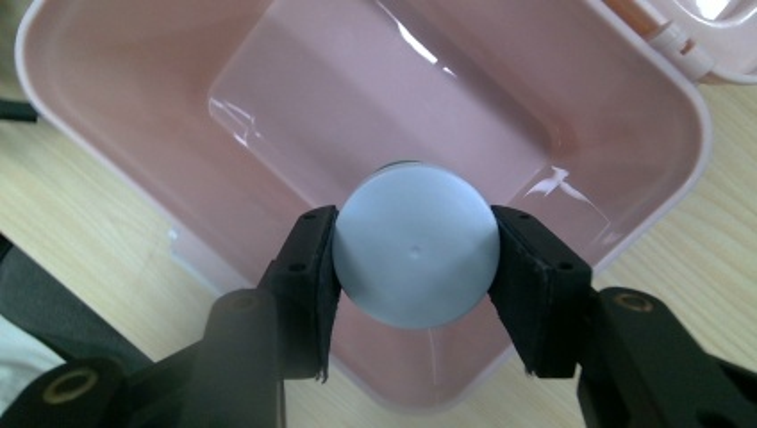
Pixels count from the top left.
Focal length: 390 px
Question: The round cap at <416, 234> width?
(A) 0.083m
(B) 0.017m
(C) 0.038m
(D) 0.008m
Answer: C

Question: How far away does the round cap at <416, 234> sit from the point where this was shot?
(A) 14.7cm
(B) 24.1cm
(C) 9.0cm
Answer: C

